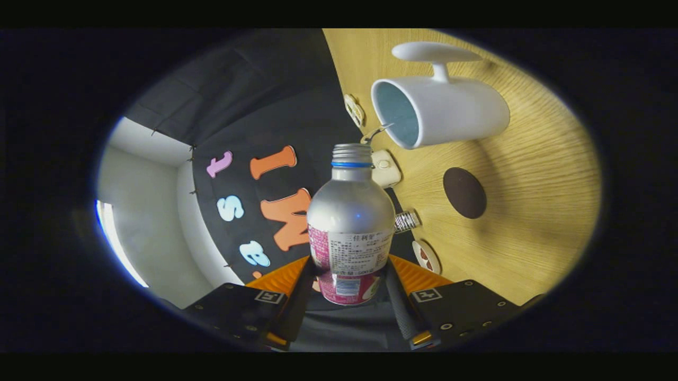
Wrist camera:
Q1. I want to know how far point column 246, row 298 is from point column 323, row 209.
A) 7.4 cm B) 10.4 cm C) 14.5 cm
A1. A

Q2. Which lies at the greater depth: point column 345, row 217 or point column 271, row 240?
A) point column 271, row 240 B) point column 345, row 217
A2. A

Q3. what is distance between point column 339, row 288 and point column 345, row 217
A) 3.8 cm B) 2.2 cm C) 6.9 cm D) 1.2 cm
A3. C

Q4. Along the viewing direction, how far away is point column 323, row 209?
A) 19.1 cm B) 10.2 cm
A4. B

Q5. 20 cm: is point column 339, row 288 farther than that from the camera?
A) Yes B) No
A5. B

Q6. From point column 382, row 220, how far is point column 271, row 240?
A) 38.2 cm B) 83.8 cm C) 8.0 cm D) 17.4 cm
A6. B

